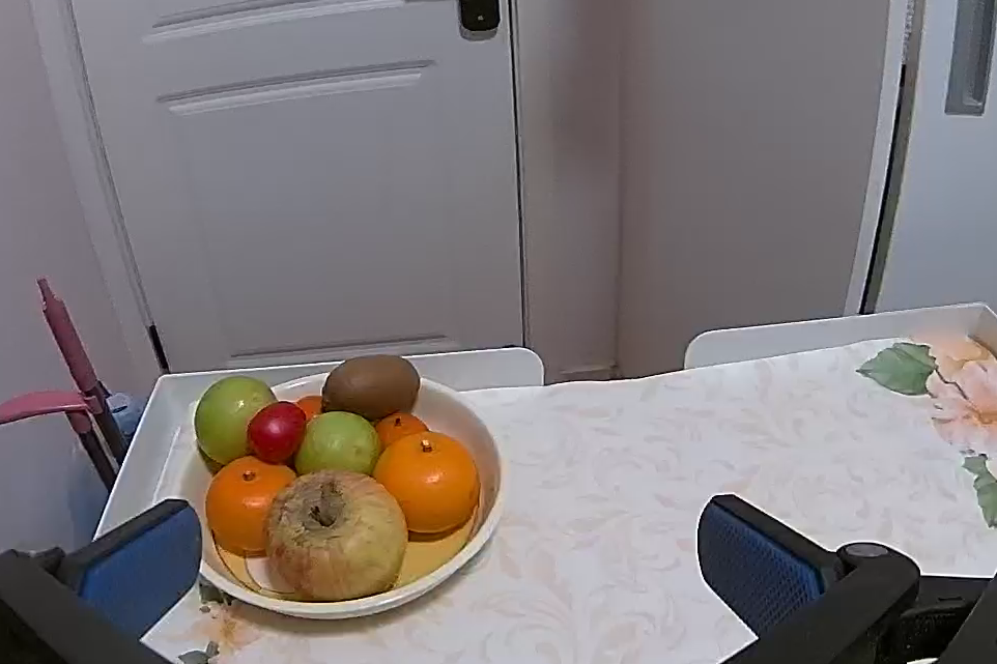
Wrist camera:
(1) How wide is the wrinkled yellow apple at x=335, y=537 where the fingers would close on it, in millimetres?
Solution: about 70 millimetres
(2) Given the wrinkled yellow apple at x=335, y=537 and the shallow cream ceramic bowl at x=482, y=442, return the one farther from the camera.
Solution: the shallow cream ceramic bowl
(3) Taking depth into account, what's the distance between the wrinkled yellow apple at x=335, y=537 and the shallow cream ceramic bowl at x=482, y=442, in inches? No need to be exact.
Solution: about 5 inches
